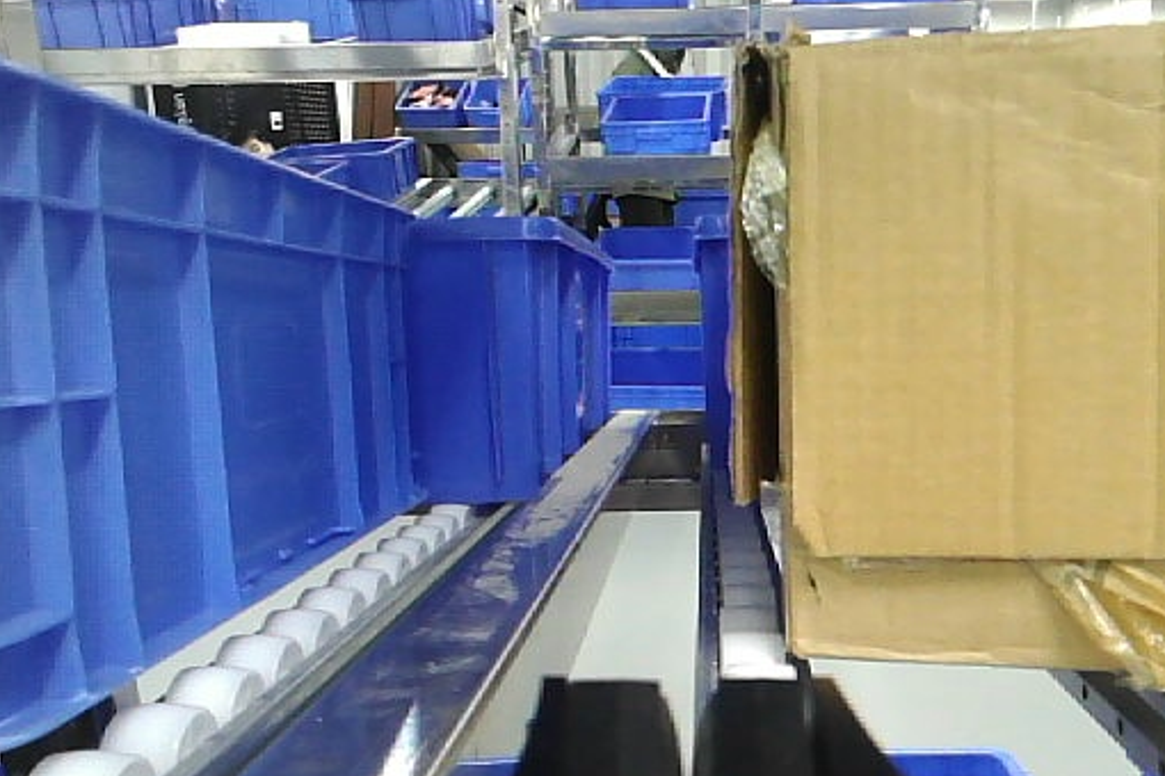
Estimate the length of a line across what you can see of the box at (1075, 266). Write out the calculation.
Real size ≈ 18.7 cm
Edge pixels: (1075, 33), (1075, 665)
Apparent size = 665 - 33 = 632 px
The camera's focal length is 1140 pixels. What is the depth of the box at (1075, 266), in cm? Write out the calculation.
Distance from the camera = focal length · real size / apparent size = 1140 · 18.7 / 632 = 33.7 cm
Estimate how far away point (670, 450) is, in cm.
107.3
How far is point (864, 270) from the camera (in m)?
0.343
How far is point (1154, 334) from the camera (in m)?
0.334
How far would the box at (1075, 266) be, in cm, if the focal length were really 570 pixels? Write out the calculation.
Distance from the camera = focal length · real size / apparent size = 570 · 18.7 / 632 = 16.9 cm
